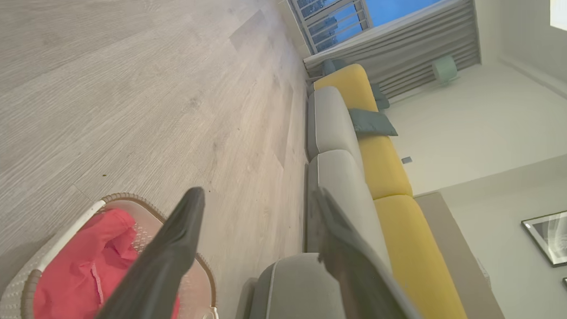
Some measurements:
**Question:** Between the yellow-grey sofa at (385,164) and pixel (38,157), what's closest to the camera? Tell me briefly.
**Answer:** It looks like pixel (38,157) is nearer.

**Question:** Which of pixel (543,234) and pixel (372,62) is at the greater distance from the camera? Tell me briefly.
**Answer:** Pixel (372,62).

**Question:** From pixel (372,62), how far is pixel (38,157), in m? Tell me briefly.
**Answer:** Around 4.08 m, point to point.

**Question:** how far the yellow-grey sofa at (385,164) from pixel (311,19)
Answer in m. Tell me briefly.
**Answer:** Roughly 2.62 m.

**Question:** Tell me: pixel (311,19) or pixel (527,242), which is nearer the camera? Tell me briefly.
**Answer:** pixel (527,242)

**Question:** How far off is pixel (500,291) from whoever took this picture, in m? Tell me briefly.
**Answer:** It's 2.02 m away.

